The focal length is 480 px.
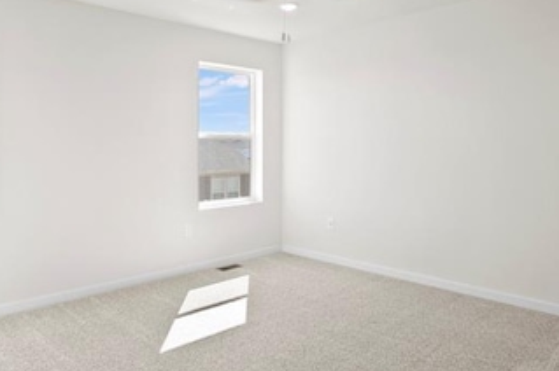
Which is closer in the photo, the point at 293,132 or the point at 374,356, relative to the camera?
the point at 374,356

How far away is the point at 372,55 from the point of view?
15.1ft

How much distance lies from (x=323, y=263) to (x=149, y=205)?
6.32 ft

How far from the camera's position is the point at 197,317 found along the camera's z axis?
11.3 feet

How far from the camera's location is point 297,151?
5.38 m

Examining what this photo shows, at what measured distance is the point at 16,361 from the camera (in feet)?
8.93

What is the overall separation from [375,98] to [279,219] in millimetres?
1806

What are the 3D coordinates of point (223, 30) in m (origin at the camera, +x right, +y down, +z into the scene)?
(-0.58, -1.59, 4.70)

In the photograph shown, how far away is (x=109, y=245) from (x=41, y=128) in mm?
1138

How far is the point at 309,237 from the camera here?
17.5ft

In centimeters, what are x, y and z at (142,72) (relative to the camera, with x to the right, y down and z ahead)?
(-124, -103, 412)

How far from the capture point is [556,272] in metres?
3.72

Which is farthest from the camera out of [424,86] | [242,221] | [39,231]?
[242,221]

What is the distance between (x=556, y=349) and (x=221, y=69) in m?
3.66

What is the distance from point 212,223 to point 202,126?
0.99 meters

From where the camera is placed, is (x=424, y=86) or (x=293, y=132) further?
(x=293, y=132)

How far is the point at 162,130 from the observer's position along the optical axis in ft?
14.2

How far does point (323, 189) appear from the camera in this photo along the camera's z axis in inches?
203

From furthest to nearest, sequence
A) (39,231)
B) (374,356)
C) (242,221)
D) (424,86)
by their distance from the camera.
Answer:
1. (242,221)
2. (424,86)
3. (39,231)
4. (374,356)

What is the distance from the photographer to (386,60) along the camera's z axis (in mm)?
4514

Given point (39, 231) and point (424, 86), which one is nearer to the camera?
point (39, 231)

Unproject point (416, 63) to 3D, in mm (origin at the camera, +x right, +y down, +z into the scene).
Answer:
(1213, -1112, 4314)

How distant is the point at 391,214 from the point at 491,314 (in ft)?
4.04
